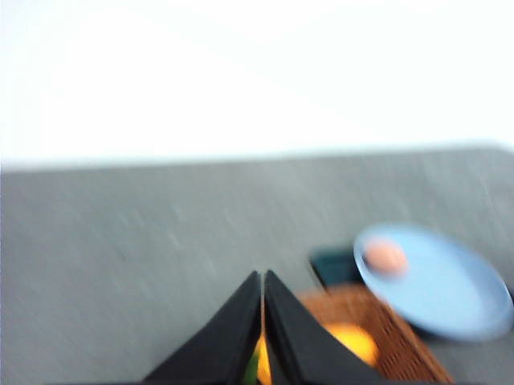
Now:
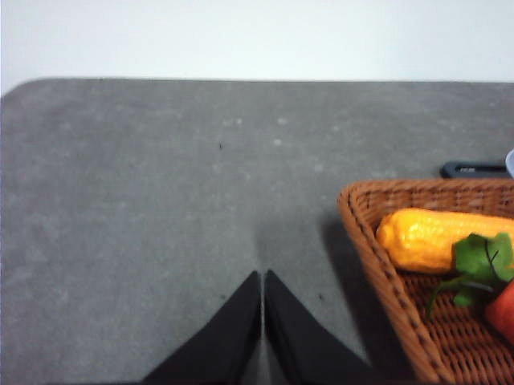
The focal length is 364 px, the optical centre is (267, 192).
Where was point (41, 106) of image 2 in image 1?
out of view
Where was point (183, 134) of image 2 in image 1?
[83, 240]
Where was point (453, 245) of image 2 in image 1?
hidden
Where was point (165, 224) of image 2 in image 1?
[67, 354]
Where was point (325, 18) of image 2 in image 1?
[216, 109]
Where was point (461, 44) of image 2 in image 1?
[332, 123]
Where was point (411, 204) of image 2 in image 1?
hidden
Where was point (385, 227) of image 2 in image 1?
hidden
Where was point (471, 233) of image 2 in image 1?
hidden
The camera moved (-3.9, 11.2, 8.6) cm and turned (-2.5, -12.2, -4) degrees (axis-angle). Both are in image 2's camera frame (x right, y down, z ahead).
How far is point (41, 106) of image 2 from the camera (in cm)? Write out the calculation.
Same point in image 1: out of view, so can't triangulate
Estimated depth ≈ 56.1 cm
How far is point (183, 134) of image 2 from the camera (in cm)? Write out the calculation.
Same point in image 1: (83, 240)
Lens distortion: small
Corrected for the turn = (83, 240) rotated by (2.5, 12.2, 4) degrees = (170, 211)
Parallax in y = 211 - 134 = 77 px
Pixels from centre = 211 - 192 = 19 px
Depth = (focal length × move down - pixels from centre × move ahead) / parallax = (364 × 11.2 - 19 × 8.6) / 77 = (4076.8 - 163.4) / 77 = 3913.4 / 77 = 50.8 cm
